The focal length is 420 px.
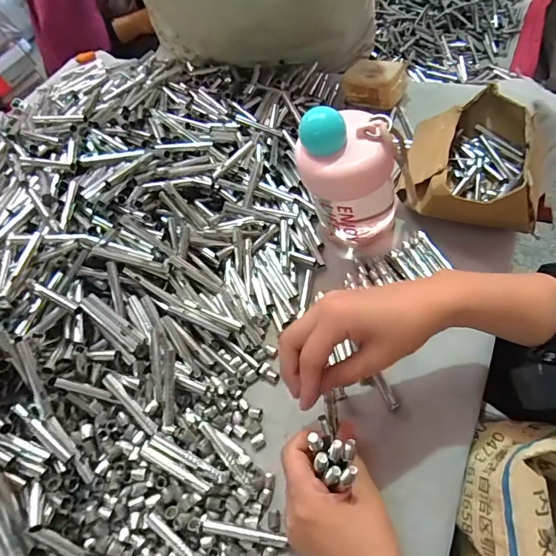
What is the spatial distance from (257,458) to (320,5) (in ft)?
1.781

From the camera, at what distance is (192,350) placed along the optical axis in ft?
1.409

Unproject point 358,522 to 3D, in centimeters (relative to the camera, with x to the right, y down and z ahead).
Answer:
(5.7, 16.6, 30.2)

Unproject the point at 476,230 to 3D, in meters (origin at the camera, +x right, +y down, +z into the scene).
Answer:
(0.212, -0.051, 0.426)

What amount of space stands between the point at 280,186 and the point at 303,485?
33.1cm

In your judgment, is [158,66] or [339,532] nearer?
[339,532]

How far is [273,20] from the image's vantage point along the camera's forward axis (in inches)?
20.94

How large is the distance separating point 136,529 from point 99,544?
0.093ft

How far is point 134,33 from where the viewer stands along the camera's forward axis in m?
1.144

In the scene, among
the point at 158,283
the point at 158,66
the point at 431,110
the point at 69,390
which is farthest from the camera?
the point at 158,66

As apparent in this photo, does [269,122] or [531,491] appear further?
[269,122]

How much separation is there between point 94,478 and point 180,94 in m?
0.473

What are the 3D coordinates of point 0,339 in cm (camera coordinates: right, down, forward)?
(-22.3, 4.7, 37.6)

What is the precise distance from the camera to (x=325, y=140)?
362 mm

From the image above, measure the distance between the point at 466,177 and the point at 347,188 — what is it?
0.554 feet

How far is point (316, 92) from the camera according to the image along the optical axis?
604 millimetres

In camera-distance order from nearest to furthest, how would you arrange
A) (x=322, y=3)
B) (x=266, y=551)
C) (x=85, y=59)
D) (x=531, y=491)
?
(x=531, y=491) < (x=266, y=551) < (x=322, y=3) < (x=85, y=59)

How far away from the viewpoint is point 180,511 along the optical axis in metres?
0.362

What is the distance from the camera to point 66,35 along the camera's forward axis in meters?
1.125

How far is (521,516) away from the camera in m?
0.290

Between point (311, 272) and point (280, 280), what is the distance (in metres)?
0.035

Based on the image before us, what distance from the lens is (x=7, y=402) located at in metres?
0.392

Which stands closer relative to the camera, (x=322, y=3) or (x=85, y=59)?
(x=322, y=3)
